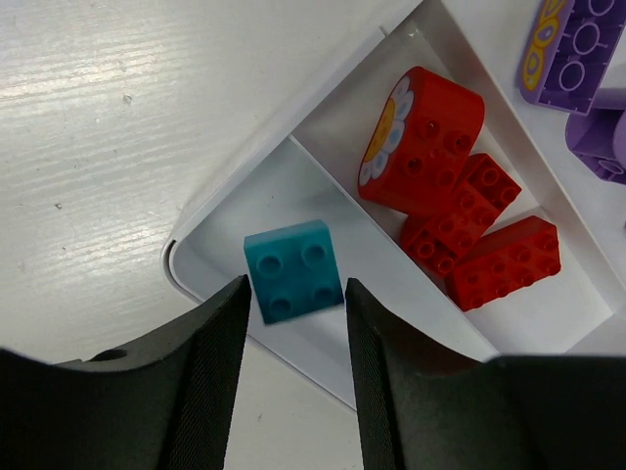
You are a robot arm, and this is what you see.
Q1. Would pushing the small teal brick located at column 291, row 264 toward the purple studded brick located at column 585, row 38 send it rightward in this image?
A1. Yes

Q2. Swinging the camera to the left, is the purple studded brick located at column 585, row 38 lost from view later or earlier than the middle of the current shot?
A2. Earlier

